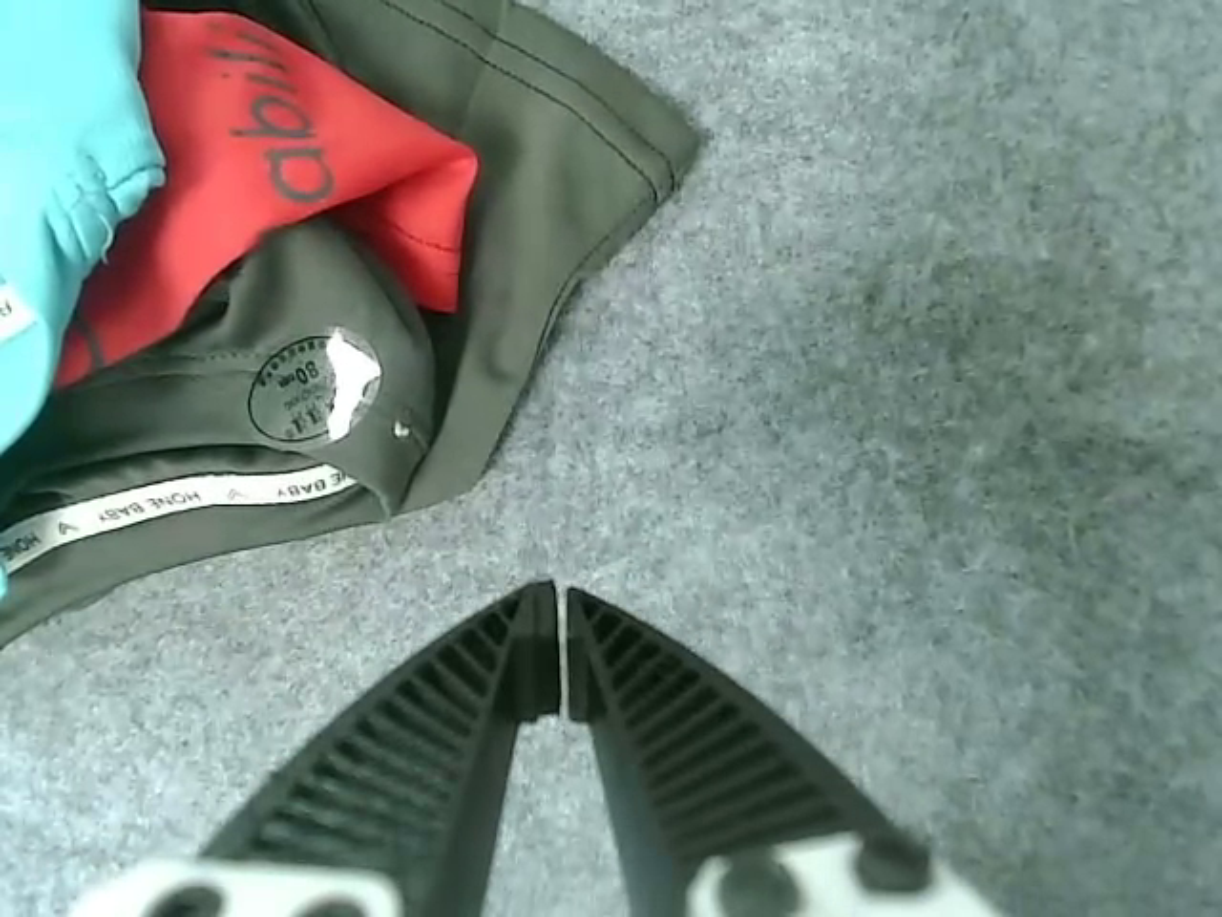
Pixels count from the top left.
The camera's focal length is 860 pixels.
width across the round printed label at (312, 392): 3 cm.
